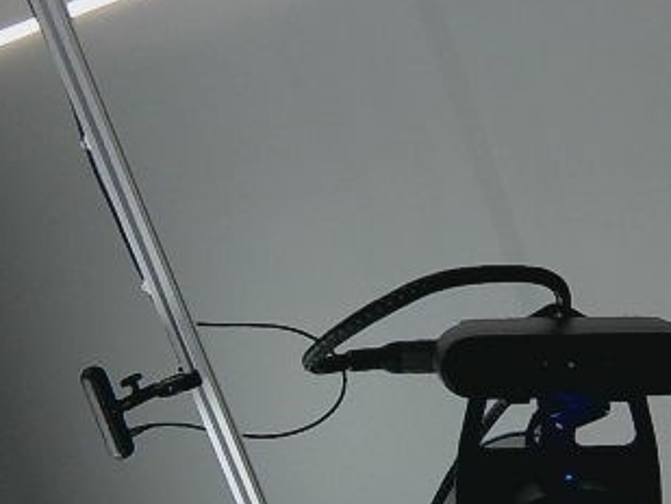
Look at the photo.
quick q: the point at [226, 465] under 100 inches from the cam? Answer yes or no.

Yes.

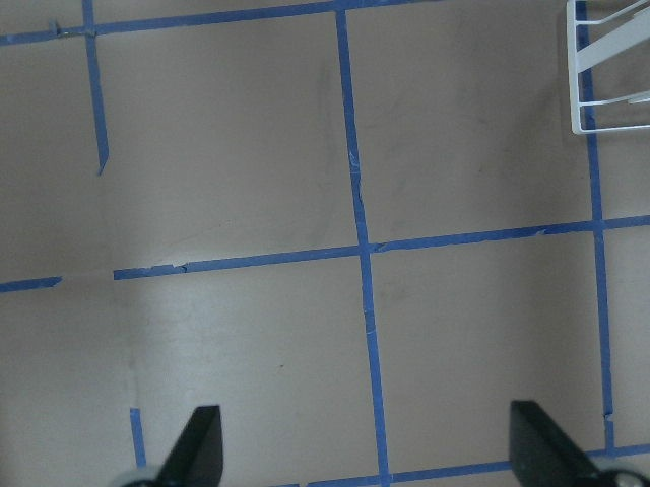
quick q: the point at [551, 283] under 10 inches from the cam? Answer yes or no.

No.

